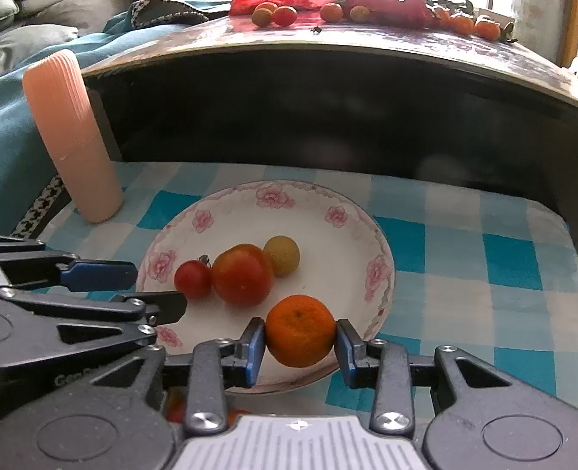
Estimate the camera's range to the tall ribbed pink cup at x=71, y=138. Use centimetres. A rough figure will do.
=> 24 centimetres.
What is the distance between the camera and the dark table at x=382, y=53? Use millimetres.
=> 216 millimetres.
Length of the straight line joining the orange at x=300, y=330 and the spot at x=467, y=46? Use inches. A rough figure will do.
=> 14 inches.
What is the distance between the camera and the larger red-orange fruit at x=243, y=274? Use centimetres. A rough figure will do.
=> 20 centimetres.
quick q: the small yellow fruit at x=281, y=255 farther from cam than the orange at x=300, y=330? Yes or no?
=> Yes.
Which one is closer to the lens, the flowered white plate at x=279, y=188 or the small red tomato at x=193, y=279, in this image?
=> The small red tomato.
